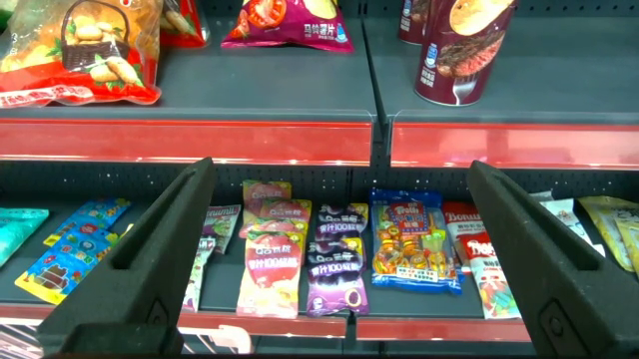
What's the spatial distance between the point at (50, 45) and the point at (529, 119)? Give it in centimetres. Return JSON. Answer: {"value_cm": 46.2}
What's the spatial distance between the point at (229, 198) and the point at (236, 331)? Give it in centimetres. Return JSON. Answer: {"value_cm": 29.9}
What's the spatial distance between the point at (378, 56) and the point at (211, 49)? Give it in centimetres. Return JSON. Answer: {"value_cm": 21.5}
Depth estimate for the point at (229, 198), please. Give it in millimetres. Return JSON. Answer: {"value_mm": 776}
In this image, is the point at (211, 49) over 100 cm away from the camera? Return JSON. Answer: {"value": false}
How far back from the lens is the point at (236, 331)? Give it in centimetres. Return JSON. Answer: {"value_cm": 59.8}
